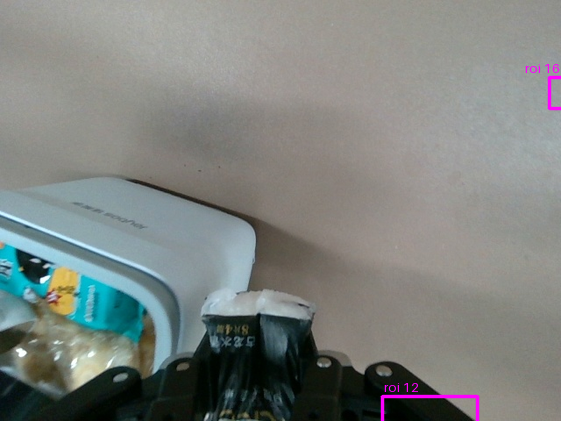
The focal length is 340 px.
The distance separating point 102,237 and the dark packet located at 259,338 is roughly 94 mm.
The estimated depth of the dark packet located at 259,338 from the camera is 119 mm.
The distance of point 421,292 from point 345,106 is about 136 mm.
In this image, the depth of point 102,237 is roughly 161 mm.
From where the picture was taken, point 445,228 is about 220 mm away.
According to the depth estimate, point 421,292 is 234 mm from the camera.
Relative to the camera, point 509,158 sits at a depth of 201 mm.
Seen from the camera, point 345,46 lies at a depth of 211 mm.
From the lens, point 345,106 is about 219 mm away.
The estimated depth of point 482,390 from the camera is 237 mm.
